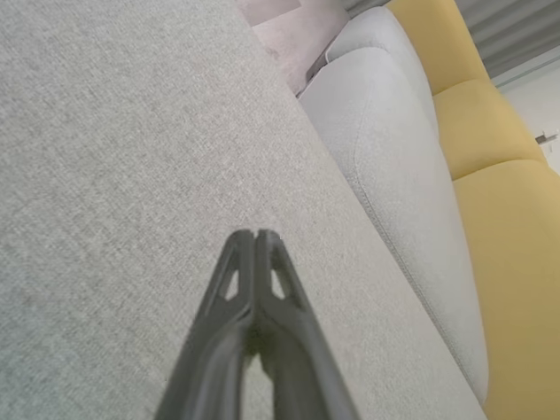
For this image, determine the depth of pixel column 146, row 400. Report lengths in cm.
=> 14.5 cm from the camera.
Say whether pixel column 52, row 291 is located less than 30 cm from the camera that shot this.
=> Yep.
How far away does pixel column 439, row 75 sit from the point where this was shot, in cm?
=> That's 269.6 cm.
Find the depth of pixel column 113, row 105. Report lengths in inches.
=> 7.1 in, roughly.
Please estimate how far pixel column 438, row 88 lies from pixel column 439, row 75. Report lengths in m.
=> Approximately 0.074 m.
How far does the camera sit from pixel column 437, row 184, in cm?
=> The depth is 102.5 cm.
